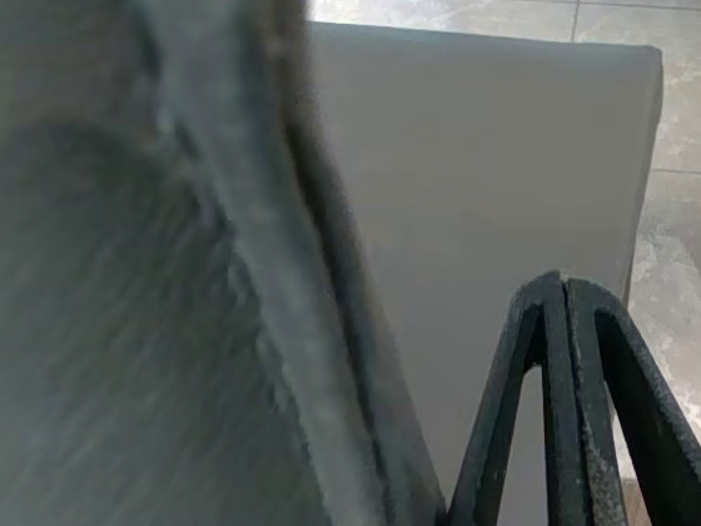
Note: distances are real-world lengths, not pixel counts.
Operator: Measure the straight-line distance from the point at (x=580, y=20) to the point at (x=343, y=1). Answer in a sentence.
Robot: The distance from the point at (x=580, y=20) to the point at (x=343, y=1) is 1.7 feet.
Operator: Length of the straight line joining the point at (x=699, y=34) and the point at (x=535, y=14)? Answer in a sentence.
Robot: The distance separating the point at (x=699, y=34) and the point at (x=535, y=14) is roughly 1.1 feet.
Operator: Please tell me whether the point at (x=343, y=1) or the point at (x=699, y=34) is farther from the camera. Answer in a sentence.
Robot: Checking the point at (x=343, y=1) against the point at (x=699, y=34), the farther from the camera turns out to be the point at (x=343, y=1).
